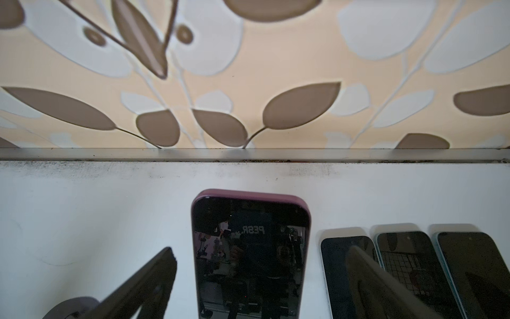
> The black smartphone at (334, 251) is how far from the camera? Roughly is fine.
Approx. 0.23 m.
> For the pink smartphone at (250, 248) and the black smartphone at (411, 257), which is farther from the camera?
The black smartphone.
